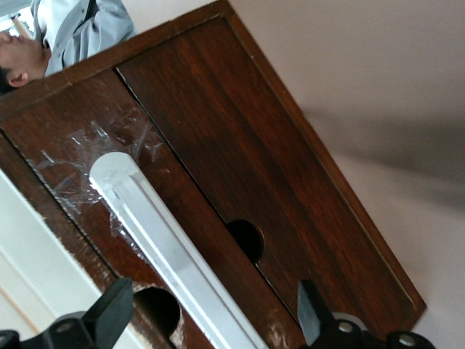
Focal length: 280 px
### The gripper must shift which way to line up with the white bar handle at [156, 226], left or right? Tell me briefly.
From what I can see, left.

### Homework: given the wrist camera view, must the robot's hand move up or down to point directly at the white bar handle? Tell me briefly.
Should be up.

### Along the approach axis only, how far from the fingertips to the white bar handle? Report lengths in cm. Tell me briefly.
About 2.9 centimeters, forward only.

